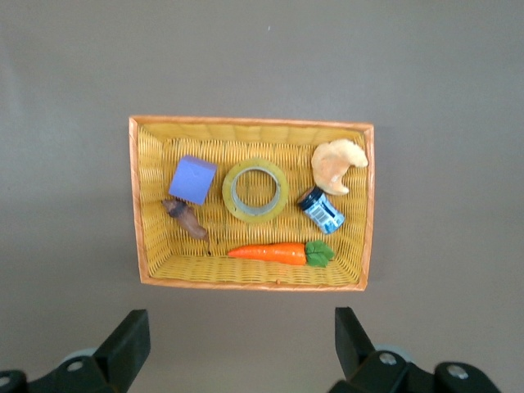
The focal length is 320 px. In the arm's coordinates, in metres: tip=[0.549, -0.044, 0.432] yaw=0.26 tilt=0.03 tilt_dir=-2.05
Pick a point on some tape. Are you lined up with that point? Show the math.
Tape: at (251, 214)
Going straight down, the gripper lands at: (260, 198)
Gap right in the image ≈ -0.014 m
Gap up in the image ≈ -0.023 m
Image right, in the arm's axes = (cos(yaw), sin(yaw)) = (cos(0.26), sin(0.26)) = (0.966, 0.257)
Image up, in the arm's axes = (-sin(yaw), cos(yaw)) = (-0.257, 0.966)
Move = gap right × image right + gap up × image up = -0.014 × (0.966, 0.257) + (-0.023) × (-0.257, 0.966) = (-0.008, -0.026) m
New position = tip + move = (0.549, -0.044) + (-0.008, -0.026) = (0.541, -0.070) m
Distance to move = √((-0.008)² + (-0.026)²) = 0.027 m
Lined up (within 0.02 m)? 0.027 ≥ 0.02, so no
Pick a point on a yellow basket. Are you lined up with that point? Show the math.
Yellow basket: at (173, 259)
Going straight down, the gripper lands at: (260, 198)
Gap right in the image ≈ -0.159 m
Gap up in the image ≈ -0.109 m
Image right, in the arm's axes = (cos(yaw), sin(yaw)) = (cos(0.26), sin(0.26)) = (0.966, 0.257)
Image up, in the arm's axes = (-sin(yaw), cos(yaw)) = (-0.257, 0.966)
Move = gap right × image right + gap up × image up = -0.159 × (0.966, 0.257) + (-0.109) × (-0.257, 0.966) = (-0.126, -0.146) m
New position = tip + move = (0.549, -0.044) + (-0.126, -0.146) = (0.423, -0.190) m
Distance to move = √((-0.126)² + (-0.146)²) = 0.193 m
Lined up (within 0.02 m)? 0.193 ≥ 0.02, so no
